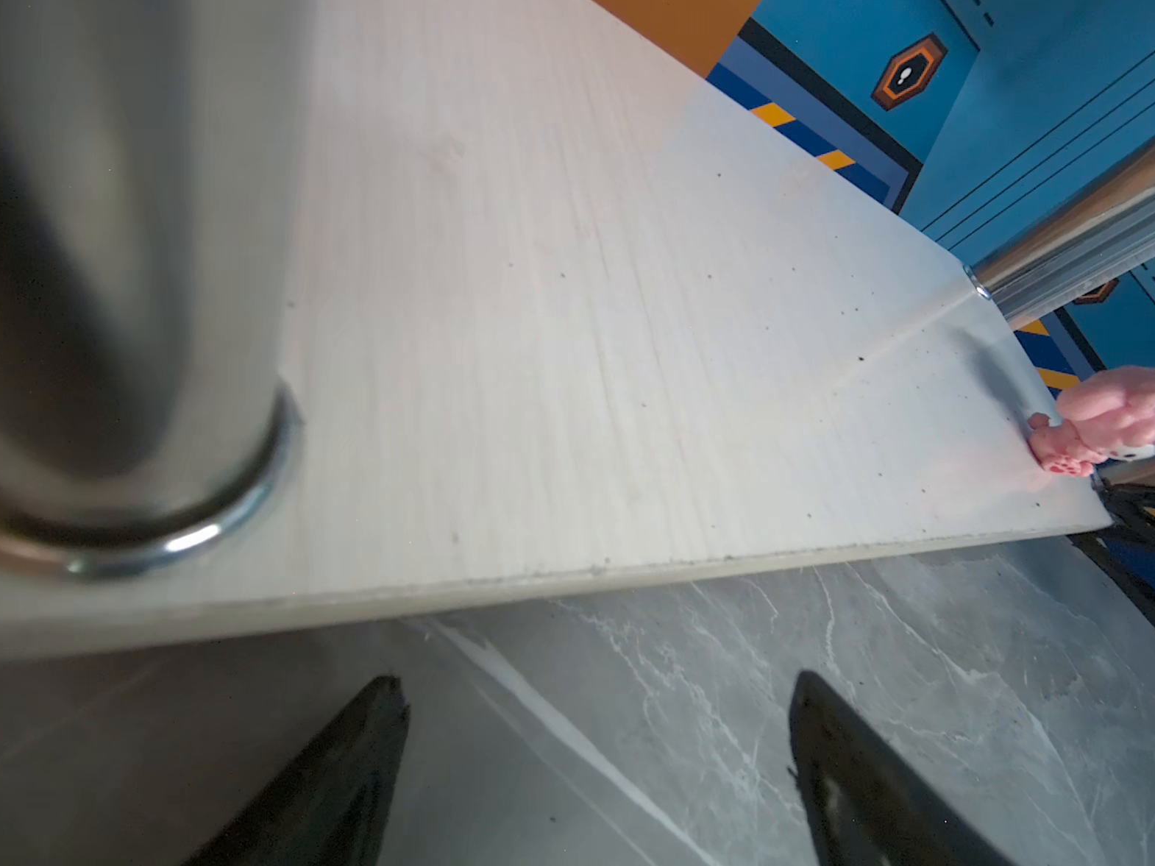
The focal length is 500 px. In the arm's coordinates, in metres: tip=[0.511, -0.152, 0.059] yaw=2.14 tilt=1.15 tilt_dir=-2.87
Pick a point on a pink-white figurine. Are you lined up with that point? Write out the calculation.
Pink-white figurine: at (1123, 415)
Going straight down, the gripper lands at: (499, 725)
Gap right in the image ≈ 0.295 m
Gap up in the image ≈ 0.136 m
Image right, in the arm's axes = (cos(yaw), sin(yaw)) = (cos(2.14), sin(2.14)) = (-0.539, 0.842)
Image up, in the arm's axes = (-sin(yaw), cos(yaw)) = (-0.842, -0.539)
Move = gap right × image right + gap up × image up = 0.295 × (-0.539, 0.842) + 0.136 × (-0.842, -0.539) = (-0.274, 0.175) m
Target = tip + move = (0.511, -0.152) + (-0.274, 0.175) = (0.237, 0.023) m
Length of the move = √((-0.274)² + 0.175²) = 0.325 m
Lined up (within 0.02 m)? 0.325 ≥ 0.02, so no
